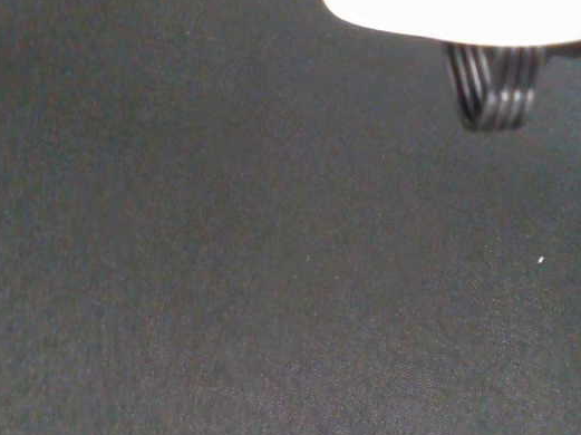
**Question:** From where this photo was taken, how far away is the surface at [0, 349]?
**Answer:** 204mm

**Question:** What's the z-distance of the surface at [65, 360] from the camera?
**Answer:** 204mm

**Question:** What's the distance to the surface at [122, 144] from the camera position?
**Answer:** 206mm

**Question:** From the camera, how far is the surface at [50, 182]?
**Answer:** 206mm

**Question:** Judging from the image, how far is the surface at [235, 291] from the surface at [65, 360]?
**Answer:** 55mm

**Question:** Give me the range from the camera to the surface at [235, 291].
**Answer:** 205mm

